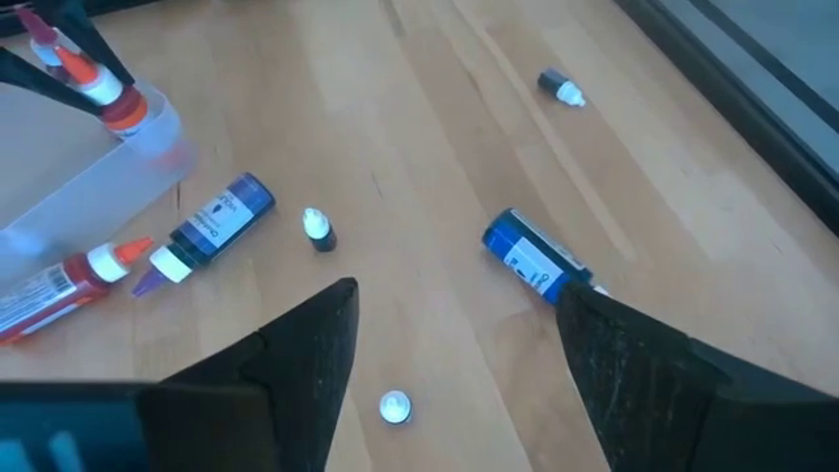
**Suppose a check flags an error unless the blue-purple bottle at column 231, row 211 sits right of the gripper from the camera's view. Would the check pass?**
no

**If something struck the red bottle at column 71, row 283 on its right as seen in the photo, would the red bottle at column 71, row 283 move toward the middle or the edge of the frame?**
the edge

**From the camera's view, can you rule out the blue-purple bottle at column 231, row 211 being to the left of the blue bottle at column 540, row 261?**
no

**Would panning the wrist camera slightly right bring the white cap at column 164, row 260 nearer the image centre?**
no

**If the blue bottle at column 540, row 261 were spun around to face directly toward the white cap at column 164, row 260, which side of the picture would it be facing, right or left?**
left

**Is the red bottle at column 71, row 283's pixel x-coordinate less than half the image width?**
yes

